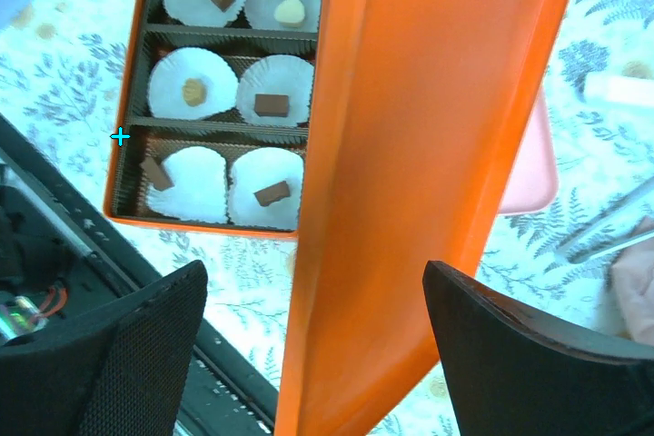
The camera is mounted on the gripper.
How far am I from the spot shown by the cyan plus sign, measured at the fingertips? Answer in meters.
~0.336 meters
